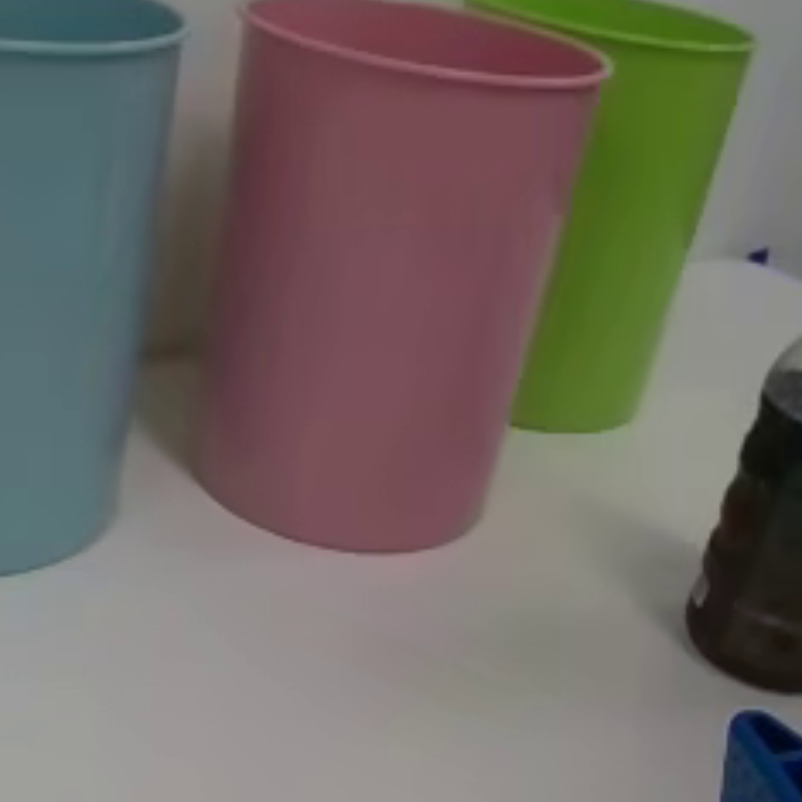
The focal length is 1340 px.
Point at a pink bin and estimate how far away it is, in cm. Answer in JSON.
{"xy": [390, 223], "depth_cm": 50.2}
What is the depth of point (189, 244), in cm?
69.2
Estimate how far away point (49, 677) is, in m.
0.468
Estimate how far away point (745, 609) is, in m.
0.513
